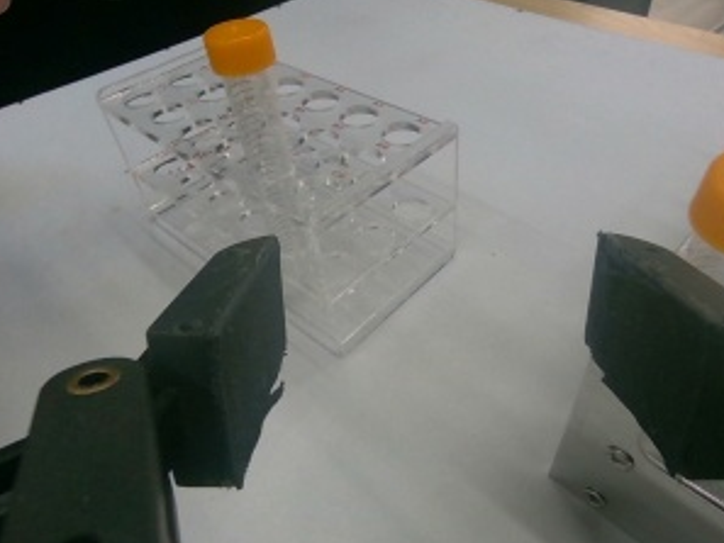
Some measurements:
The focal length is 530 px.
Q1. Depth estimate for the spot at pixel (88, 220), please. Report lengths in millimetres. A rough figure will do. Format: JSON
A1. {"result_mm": 312}

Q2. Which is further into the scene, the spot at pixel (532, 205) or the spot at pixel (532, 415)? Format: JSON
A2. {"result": "spot at pixel (532, 205)"}

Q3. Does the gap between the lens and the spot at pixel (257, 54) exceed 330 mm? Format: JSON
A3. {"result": false}

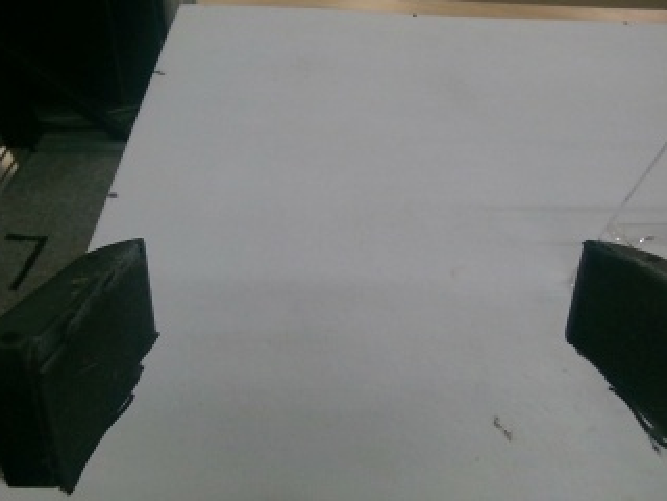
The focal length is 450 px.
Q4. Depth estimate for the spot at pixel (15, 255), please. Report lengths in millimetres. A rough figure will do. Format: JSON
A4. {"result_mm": 1047}

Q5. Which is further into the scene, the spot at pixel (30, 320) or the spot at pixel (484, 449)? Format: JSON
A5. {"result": "spot at pixel (484, 449)"}

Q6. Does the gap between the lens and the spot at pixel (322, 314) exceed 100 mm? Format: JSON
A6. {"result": true}

